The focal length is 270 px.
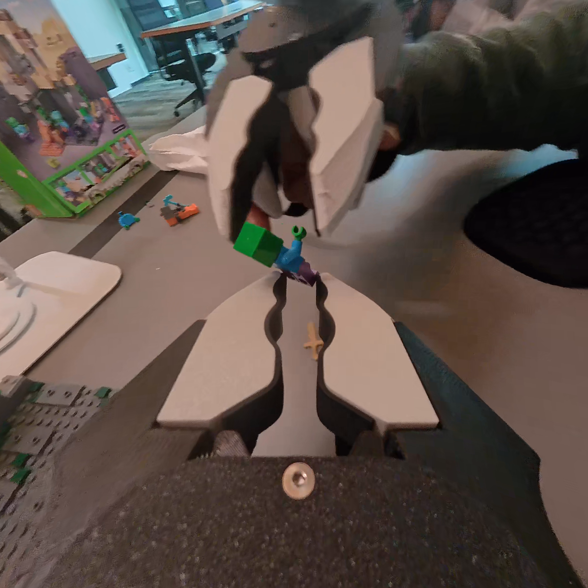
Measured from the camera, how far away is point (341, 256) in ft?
0.897

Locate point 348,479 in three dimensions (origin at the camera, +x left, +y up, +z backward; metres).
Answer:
(-0.010, -0.034, -0.049)

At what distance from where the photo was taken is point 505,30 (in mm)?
195

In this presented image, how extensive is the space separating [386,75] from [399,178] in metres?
0.273

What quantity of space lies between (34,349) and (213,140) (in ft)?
0.877

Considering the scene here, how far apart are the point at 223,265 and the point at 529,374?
0.275 meters

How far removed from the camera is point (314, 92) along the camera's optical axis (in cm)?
11.7

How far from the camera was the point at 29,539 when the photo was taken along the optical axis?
160 mm

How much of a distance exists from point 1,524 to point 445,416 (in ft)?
0.845

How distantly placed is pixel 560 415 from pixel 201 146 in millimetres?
530

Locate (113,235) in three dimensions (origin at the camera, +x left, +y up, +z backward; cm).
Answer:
(24.4, 8.0, -37.5)

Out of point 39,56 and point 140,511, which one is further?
point 39,56

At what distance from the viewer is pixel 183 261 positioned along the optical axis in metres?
0.311

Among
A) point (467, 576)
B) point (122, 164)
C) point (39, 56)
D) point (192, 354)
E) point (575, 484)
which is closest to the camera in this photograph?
point (467, 576)

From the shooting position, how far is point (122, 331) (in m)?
0.259

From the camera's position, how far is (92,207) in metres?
0.443

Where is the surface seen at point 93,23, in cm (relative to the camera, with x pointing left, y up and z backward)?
(305.8, 413.9, -424.6)

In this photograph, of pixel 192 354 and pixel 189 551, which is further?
pixel 192 354

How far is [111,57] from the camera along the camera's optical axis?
5.227ft

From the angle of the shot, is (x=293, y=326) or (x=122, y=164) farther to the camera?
(x=122, y=164)

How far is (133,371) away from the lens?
228 mm

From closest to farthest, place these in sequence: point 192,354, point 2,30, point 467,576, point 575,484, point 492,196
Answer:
point 467,576, point 192,354, point 575,484, point 492,196, point 2,30

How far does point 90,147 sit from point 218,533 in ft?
1.836
